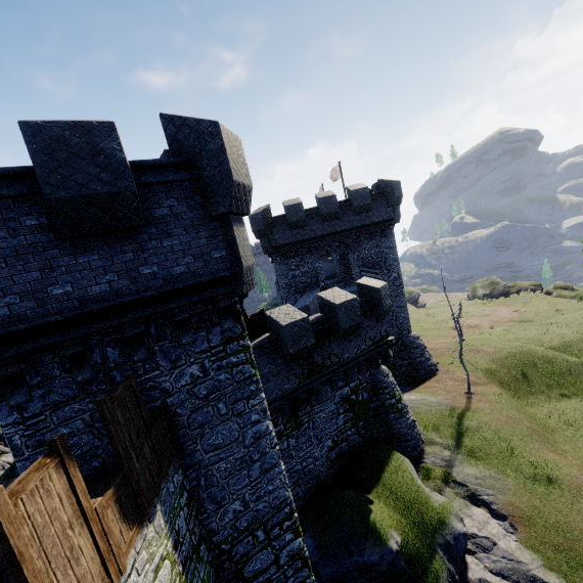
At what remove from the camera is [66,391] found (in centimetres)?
623

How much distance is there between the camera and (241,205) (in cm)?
772

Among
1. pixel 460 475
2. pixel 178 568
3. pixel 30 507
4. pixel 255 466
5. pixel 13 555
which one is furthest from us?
pixel 460 475

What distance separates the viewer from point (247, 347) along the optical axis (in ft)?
27.0

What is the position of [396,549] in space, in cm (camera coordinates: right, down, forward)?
(410, 1008, 1226)

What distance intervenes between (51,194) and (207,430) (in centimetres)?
562

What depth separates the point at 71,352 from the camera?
19.7 feet

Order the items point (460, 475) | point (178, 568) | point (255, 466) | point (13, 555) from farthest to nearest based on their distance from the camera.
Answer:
point (460, 475) > point (255, 466) > point (178, 568) > point (13, 555)

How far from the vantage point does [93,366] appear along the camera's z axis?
6465 millimetres

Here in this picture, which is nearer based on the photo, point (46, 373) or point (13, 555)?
point (13, 555)

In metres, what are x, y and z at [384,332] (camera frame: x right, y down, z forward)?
(5.09, 2.29, 17.71)

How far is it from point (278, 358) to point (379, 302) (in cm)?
636

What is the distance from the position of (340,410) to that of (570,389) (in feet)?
59.6

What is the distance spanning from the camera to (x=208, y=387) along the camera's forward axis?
7.67 m

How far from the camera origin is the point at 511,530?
12943mm

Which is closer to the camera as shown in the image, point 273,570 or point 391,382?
point 273,570

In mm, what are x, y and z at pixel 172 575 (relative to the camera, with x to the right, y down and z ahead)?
(-2121, 5078, 5689)

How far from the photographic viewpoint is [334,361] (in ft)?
51.9

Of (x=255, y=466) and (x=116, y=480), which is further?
(x=255, y=466)

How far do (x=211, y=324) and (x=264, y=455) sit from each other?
3776 millimetres

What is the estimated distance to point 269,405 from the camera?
14.0 metres

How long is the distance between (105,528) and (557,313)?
53.1 meters

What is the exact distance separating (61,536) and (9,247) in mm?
4419
